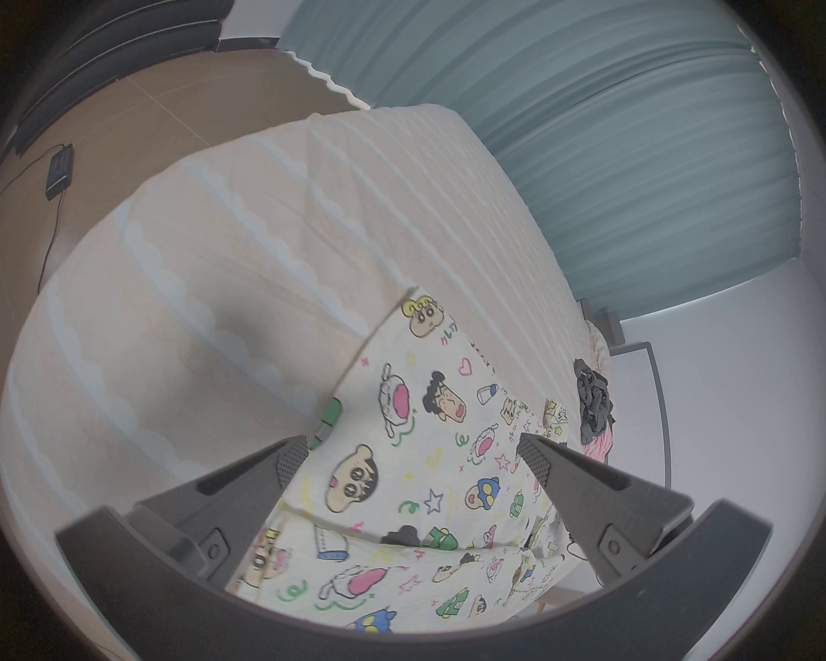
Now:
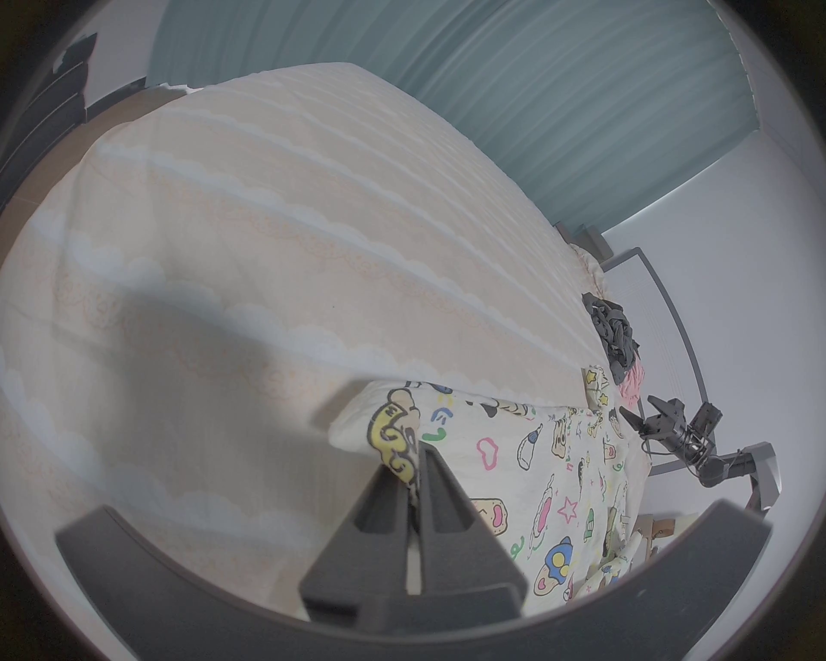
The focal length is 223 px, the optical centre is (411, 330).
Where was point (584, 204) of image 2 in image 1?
[611, 289]
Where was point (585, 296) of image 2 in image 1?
[577, 361]
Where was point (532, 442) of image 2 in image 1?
[491, 393]
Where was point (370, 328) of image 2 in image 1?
[430, 292]
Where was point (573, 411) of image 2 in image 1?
[524, 407]
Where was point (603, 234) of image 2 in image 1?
[621, 321]
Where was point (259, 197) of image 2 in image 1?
[399, 216]
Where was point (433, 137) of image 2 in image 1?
[494, 200]
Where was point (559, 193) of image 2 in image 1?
[591, 273]
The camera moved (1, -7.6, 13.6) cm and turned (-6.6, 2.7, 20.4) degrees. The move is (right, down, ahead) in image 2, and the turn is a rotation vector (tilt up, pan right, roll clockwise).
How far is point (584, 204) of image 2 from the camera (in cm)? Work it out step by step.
Same point in image 1: (611, 289)
Lens distortion: too large to triangulate
Depth by eye ~ 126.5 cm
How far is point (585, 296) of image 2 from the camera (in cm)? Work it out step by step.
Same point in image 1: (577, 361)
Lens distortion: too large to triangulate
Depth by eye ~ 62.6 cm
